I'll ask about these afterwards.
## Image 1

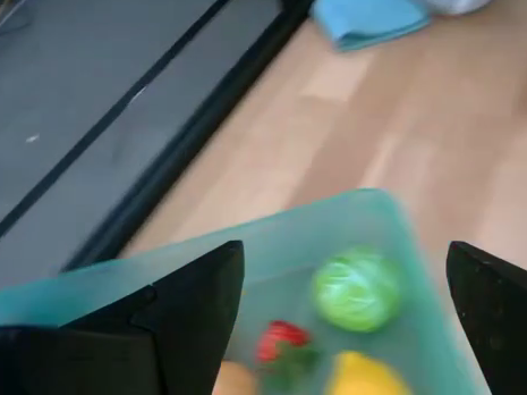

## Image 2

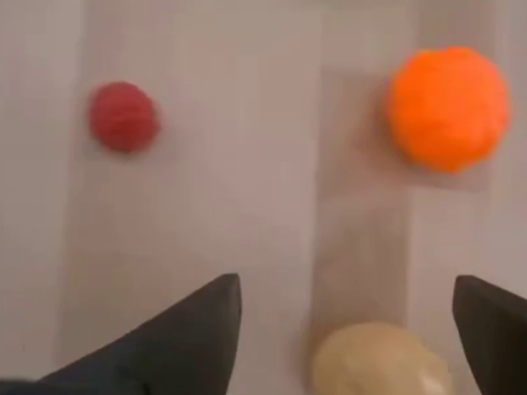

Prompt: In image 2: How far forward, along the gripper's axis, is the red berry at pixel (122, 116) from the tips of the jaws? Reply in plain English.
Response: About 4 centimeters, forward only.

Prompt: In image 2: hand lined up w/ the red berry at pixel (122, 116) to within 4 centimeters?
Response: nope

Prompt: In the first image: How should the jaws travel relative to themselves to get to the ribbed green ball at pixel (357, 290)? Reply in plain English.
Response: 1 centimeter to the right, 7 centimeters down and 8 centimeters forward, gripper frame.

